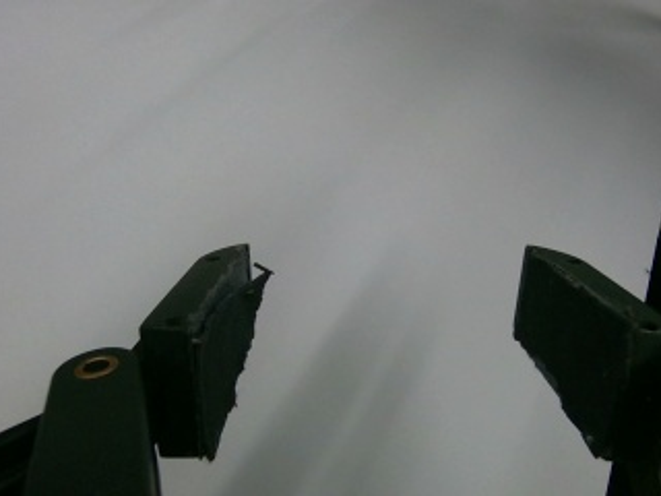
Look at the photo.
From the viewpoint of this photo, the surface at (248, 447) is seventeen centimetres away.
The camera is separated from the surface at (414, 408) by eighteen centimetres.
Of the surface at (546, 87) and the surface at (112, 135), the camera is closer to the surface at (112, 135).
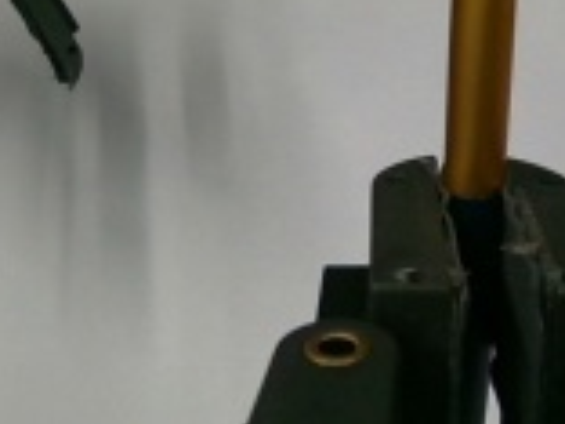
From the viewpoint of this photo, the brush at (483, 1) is eight centimetres away.
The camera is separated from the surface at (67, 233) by thirty-seven centimetres.
